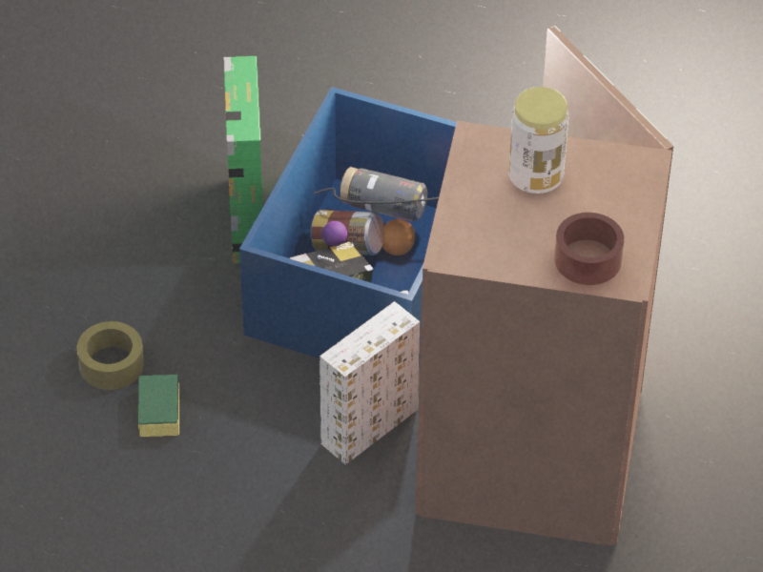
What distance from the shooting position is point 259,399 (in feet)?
14.449

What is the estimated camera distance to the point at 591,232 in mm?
3828

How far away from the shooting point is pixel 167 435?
14.272 ft

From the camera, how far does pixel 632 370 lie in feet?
12.735

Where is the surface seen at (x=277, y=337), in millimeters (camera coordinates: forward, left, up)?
(4463, 175, -86)

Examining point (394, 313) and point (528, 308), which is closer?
point (528, 308)

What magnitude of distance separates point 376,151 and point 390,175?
116 mm

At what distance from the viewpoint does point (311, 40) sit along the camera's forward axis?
195.34 inches

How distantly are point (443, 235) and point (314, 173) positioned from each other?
30.55 inches

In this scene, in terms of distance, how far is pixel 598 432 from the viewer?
4.006 m

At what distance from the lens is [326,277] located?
429.8 cm

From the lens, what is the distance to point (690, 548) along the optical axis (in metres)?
4.215

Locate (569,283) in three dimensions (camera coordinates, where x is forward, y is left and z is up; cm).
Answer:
(378.7, -26.8, 0.3)

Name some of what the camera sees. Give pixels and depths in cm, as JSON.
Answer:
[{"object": "box", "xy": [369, 382], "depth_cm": 421.5}]

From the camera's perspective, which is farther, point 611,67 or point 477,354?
point 611,67

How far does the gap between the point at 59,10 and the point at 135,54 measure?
0.625 feet

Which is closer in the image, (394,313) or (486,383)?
(486,383)

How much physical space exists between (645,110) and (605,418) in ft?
3.364
